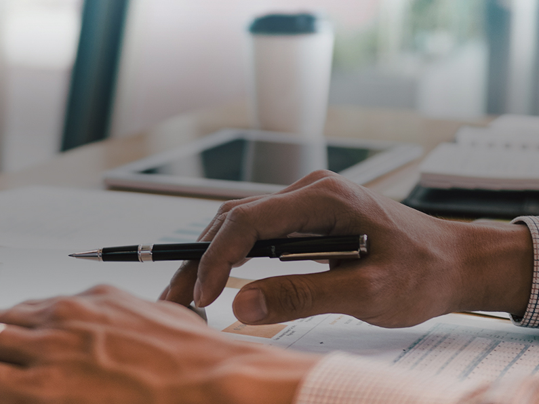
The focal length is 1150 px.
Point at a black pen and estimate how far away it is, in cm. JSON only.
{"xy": [258, 251], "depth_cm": 53.0}
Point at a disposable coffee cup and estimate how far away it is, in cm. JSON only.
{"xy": [292, 83], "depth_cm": 102.3}
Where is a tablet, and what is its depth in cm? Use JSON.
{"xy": [255, 163], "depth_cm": 88.6}
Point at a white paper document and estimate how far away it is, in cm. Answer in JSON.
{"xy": [480, 347], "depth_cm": 52.0}
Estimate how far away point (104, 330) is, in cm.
45.3
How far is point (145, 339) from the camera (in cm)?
45.1
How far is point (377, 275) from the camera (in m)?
0.519
